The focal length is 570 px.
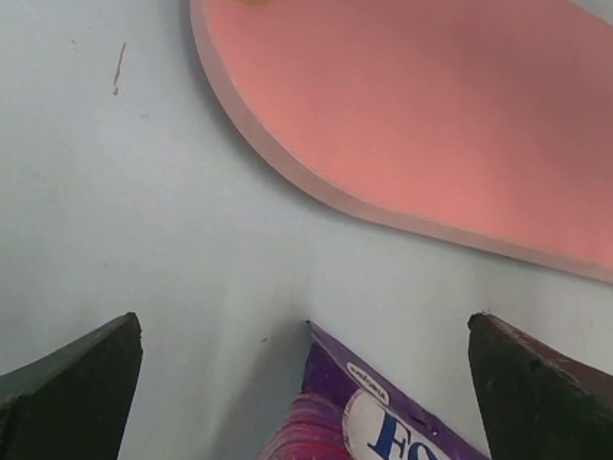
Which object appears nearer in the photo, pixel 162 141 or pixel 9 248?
pixel 9 248

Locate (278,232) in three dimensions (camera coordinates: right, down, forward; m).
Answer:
(-0.012, 0.001, 0.236)

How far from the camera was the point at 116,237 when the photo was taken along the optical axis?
203 mm

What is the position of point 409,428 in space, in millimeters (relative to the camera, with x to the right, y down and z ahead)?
(39, 75, 208)

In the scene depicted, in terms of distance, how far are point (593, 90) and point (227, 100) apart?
0.23 meters

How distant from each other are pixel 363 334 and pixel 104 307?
106 mm

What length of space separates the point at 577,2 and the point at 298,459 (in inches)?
15.69

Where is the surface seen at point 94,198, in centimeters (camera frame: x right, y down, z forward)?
(-7.6, -1.1, 20.4)

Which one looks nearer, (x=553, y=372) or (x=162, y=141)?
(x=553, y=372)

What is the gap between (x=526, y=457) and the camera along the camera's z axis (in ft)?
0.35

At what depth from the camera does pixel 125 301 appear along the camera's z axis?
19.7 centimetres

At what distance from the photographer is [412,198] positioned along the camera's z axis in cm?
24.2

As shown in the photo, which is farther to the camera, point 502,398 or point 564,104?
point 564,104

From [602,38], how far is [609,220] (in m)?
0.14

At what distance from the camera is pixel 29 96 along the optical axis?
0.21m

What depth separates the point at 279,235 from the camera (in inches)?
9.28

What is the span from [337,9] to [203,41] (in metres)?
0.07

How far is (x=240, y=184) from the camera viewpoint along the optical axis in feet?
0.77

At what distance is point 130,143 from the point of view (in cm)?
21.8

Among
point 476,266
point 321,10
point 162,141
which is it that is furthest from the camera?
point 476,266

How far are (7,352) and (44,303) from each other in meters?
0.02

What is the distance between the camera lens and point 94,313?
0.19 metres

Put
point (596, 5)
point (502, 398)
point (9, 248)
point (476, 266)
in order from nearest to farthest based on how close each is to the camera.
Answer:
point (502, 398)
point (9, 248)
point (476, 266)
point (596, 5)
